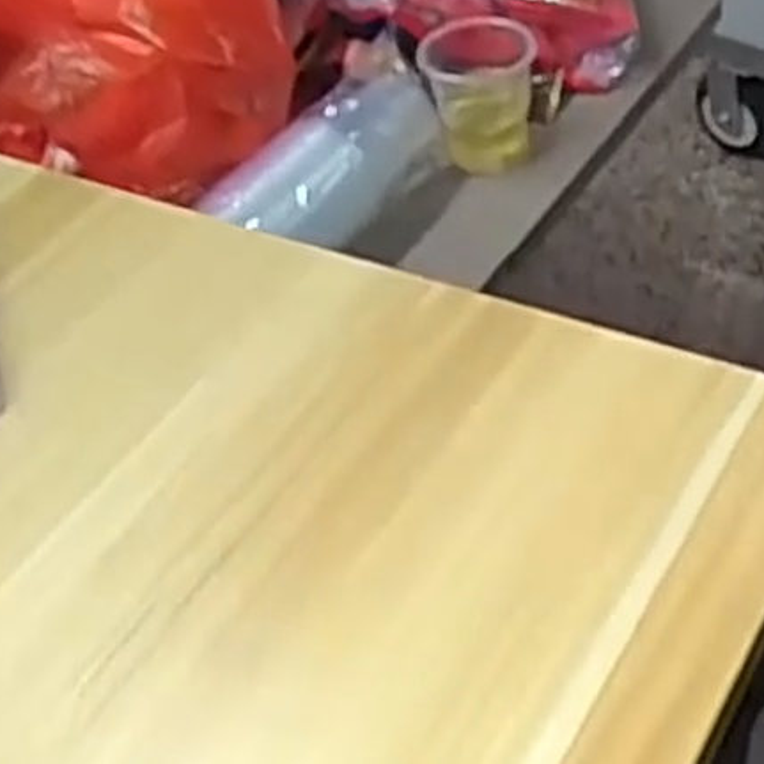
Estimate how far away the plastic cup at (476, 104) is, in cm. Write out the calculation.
Edges: (476, 16), (476, 174)
Actual size ≈ 9.6 cm
Apparent size = 174 − 16 = 158 px
Focal length ≈ 1400 px
Depth = focal length × actual size ÷ apparent size = 1400 × 9.6 ÷ 158 = 85.1 cm
